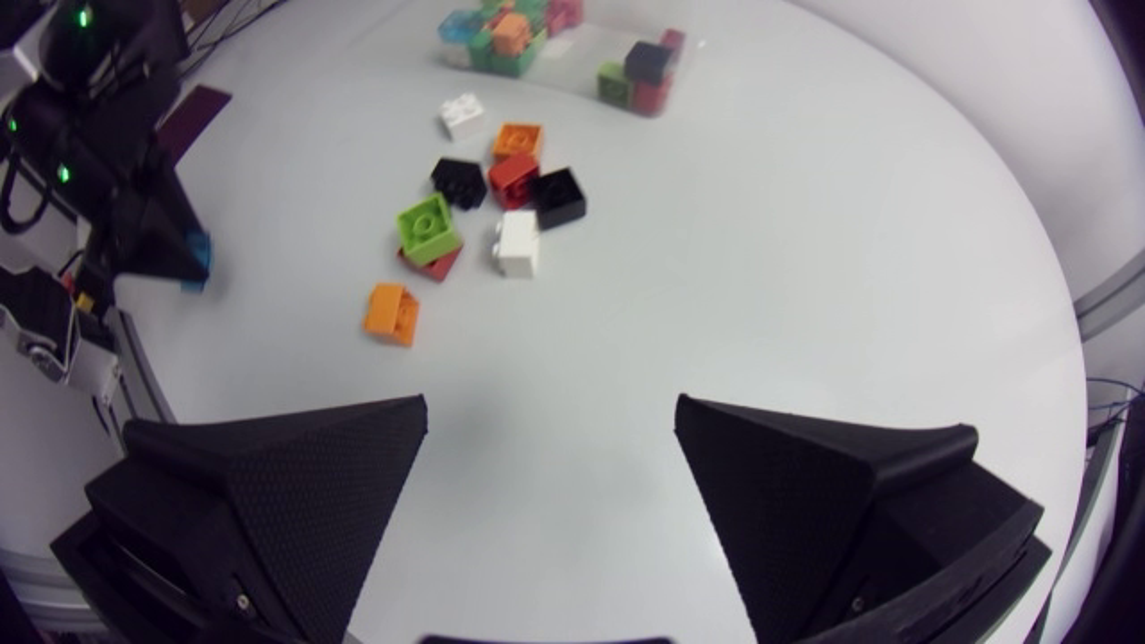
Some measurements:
Edge to edge, how wide is the dark block near (559, 197)? Roughly is fine. about 3cm
Of the dark block near (559, 197) and the orange brick near (390, 313), which has the smaller depth? the orange brick
